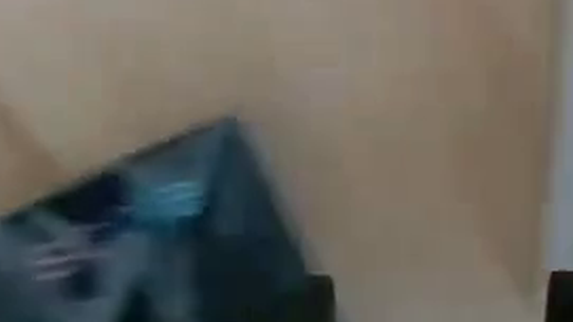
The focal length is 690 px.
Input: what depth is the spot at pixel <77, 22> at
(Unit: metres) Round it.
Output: 0.13
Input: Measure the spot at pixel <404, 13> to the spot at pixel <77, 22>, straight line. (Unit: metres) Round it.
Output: 0.06
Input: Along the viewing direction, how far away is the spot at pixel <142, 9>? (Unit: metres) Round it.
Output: 0.13
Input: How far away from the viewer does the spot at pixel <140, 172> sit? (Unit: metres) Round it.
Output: 0.13
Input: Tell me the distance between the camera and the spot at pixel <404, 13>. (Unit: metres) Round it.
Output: 0.14
